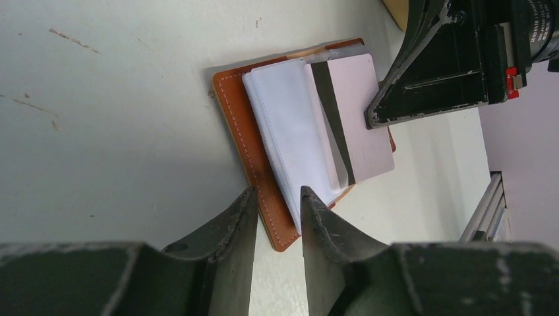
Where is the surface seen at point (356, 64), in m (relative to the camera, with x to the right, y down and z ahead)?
(0.052, -0.065, 0.196)

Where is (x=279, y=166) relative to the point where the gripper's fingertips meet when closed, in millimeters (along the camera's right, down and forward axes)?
(1, -14, 7)

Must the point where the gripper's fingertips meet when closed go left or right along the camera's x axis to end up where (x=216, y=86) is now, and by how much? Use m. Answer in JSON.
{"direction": "left", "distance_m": 0.030}

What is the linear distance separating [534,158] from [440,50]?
504mm

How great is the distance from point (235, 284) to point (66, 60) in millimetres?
101

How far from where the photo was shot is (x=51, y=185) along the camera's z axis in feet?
0.320

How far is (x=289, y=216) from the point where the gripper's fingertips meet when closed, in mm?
24

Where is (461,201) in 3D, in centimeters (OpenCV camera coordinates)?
(25.2, 5.9, 39.4)

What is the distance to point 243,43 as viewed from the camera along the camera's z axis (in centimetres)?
15.9

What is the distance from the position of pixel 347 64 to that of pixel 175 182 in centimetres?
13.7

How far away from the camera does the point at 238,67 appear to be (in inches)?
5.90

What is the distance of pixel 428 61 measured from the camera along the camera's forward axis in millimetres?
195

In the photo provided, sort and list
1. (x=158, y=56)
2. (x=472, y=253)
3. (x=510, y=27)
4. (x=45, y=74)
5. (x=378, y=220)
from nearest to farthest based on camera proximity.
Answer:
(x=472, y=253)
(x=45, y=74)
(x=158, y=56)
(x=510, y=27)
(x=378, y=220)

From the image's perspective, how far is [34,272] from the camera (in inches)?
1.25

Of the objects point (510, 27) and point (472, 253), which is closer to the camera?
point (472, 253)

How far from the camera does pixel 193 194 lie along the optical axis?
13.2 cm

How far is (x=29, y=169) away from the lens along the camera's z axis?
0.094 m

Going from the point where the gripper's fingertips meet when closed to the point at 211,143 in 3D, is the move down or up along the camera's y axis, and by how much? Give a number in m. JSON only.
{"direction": "up", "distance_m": 0.025}

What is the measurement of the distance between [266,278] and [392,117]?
134 millimetres

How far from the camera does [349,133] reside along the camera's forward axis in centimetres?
19.5

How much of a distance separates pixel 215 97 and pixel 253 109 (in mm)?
20

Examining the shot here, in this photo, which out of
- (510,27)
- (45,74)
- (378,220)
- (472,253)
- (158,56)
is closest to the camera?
(472,253)

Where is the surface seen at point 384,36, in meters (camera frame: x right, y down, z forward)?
(0.102, -0.121, 0.278)

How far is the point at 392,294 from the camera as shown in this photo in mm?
34

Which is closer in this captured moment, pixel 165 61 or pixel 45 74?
pixel 45 74

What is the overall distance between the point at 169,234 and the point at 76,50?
8.1 centimetres

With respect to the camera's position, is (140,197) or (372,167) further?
(372,167)
